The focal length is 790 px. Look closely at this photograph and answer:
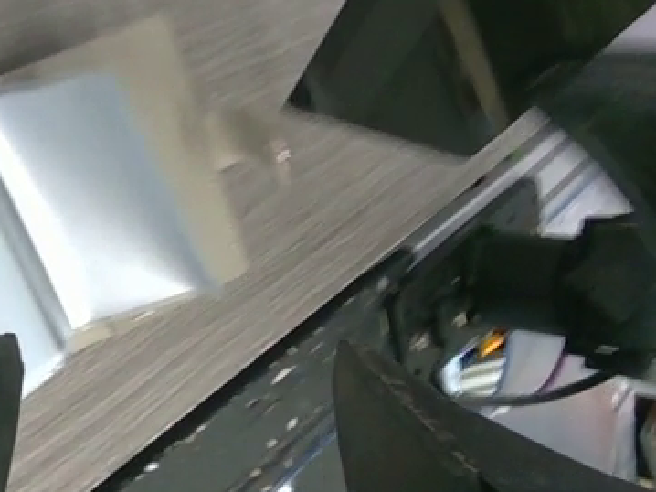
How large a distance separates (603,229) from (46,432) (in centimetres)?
32.7

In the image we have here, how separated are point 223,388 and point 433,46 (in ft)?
0.75

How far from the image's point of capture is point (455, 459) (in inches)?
3.55

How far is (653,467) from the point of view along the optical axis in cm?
88.3

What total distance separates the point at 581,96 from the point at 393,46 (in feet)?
0.14

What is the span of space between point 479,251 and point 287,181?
0.18 metres

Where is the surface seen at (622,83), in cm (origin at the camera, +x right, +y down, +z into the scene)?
(6.1, -3.5, 18.1)

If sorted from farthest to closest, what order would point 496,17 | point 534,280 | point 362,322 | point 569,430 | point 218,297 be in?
point 569,430
point 534,280
point 362,322
point 218,297
point 496,17

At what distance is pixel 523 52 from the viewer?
0.589 feet

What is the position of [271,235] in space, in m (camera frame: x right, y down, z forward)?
(-0.028, -0.005, 0.378)

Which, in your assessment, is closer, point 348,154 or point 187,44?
point 187,44

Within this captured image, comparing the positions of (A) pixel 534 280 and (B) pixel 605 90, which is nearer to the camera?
(B) pixel 605 90

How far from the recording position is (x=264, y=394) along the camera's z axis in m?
0.39

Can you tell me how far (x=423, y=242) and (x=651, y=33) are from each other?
1.136 feet

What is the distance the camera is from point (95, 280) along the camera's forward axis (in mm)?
281

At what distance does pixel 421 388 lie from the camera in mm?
118

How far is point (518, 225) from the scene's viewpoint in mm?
583

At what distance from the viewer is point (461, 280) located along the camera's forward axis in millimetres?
516

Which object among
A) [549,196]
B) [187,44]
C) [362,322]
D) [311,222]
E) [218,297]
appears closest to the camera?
[187,44]

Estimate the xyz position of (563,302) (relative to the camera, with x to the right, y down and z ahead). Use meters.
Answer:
(0.133, 0.033, 0.485)

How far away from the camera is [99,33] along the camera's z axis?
0.938 ft

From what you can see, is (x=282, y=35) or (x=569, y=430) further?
(x=569, y=430)

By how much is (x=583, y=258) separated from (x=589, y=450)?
1.186 feet
